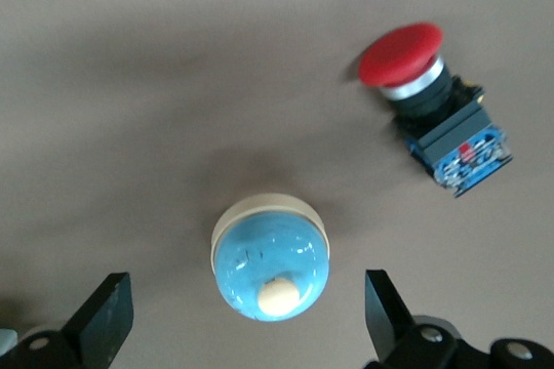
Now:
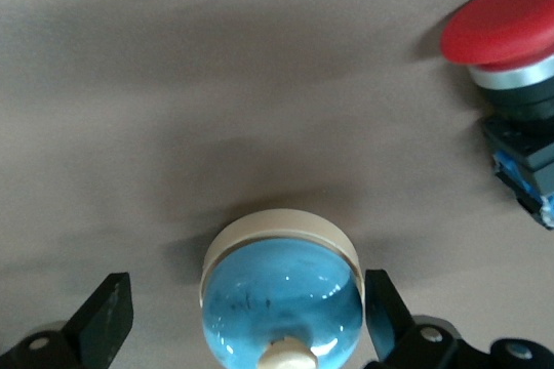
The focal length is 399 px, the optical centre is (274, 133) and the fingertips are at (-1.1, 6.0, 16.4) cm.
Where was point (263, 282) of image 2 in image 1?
[257, 243]
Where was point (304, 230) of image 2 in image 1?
[282, 205]
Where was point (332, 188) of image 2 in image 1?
[299, 174]
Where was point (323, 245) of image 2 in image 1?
[297, 216]
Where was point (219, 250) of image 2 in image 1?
[223, 226]
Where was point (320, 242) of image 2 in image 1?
[295, 214]
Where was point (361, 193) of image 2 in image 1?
[320, 176]
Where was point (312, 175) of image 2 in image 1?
[284, 166]
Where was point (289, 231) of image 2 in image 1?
[272, 207]
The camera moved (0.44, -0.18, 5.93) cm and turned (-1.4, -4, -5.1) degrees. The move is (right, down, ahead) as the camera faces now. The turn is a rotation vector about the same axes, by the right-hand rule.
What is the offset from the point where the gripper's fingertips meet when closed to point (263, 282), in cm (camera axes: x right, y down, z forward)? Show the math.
Match in image 1: (257, 243)
Lens distortion: small
With the camera's turn undone = (257, 243) rotated by (1.4, 4, 5.1) degrees = (276, 232)
Disparity in y = 232 - 282 = -50 px
Pixels from centre = 232 - 133 = 99 px
Depth = (focal length · move down - pixels from centre · move ahead) / disparity = (399 · (-0.18) - 99 · 5.93) / (-50) = (-71.82 - 587.07) / (-50) = -658.89 / (-50) = 13.2 cm
Right of the camera = (x - centre x) · depth / focal length = (263 - 274) · 13.2 / 399 = -0.4 cm
Down from the camera = (y - centre y) · depth / focal length = (282 - 133) · 13.2 / 399 = 4.9 cm
Offset = (right, down, depth) - fingertips = (-0.4, 4.9, 13.2) - (-1.1, 6.0, 16.4) = (0.7, -1.1, -3.2) cm
Would closing now pinch that exact spot? maybe
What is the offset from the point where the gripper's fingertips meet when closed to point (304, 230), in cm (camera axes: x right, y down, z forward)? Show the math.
Match in image 1: (282, 205)
Lens distortion: small
With the camera's turn undone = (282, 205) rotated by (1.4, 4, 5.1) degrees = (304, 197)
Disparity in y = 197 - 230 = -33 px
Pixels from centre = 197 - 133 = 64 px
Depth = (focal length · move down - pixels from centre · move ahead) / disparity = (399 · (-0.18) - 64 · 5.93) / (-33) = (-71.82 - 379.52) / (-33) = -451.34 / (-33) = 13.7 cm
Right of the camera = (x - centre x) · depth / focal length = (304 - 274) · 13.7 / 399 = 1.0 cm
Down from the camera = (y - centre y) · depth / focal length = (230 - 133) · 13.7 / 399 = 3.3 cm
Offset = (right, down, depth) - fingertips = (1.0, 3.3, 13.7) - (-1.1, 6.0, 16.4) = (2.1, -2.7, -2.7) cm
Would closing now pinch that exact spot? no
